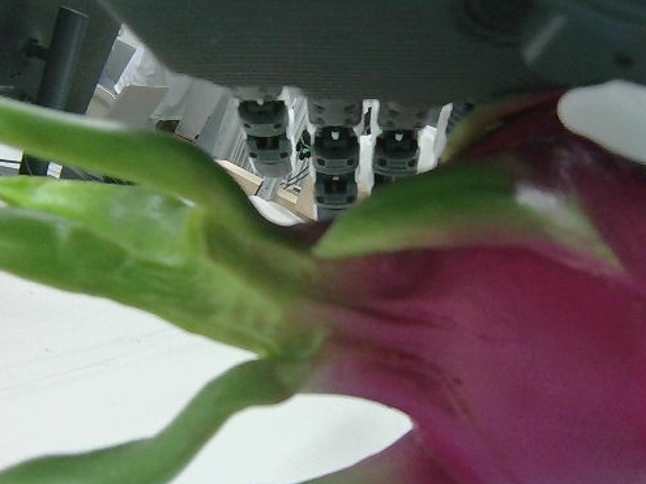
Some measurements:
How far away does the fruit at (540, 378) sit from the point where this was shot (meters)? The fruit at (540, 378) sits about 0.108 meters away.
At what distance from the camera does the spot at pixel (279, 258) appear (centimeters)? 11.9 centimeters or so.
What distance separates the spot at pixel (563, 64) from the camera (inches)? I'd say 3.2 inches.
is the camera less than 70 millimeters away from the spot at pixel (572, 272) no
